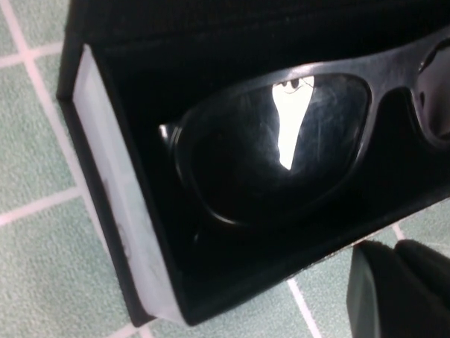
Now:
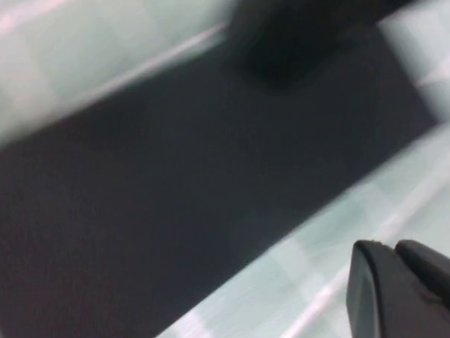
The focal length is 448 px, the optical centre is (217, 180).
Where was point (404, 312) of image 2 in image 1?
on the gripper
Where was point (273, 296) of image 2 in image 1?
hidden
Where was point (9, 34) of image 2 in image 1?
out of view
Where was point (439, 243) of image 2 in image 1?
out of view
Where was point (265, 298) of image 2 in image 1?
hidden
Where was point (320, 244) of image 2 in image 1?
[446, 237]
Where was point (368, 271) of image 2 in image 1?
on the gripper
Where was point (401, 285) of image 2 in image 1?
on the gripper
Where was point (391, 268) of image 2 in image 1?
on the gripper
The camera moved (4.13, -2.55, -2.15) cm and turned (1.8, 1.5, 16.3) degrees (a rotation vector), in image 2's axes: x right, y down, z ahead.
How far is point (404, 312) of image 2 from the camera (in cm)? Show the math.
In image 1: it moves with the camera, so can't triangulate
Depth ≈ 7.6 cm
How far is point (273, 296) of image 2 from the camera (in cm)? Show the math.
In image 1: hidden, so can't triangulate
Depth ≈ 18.4 cm
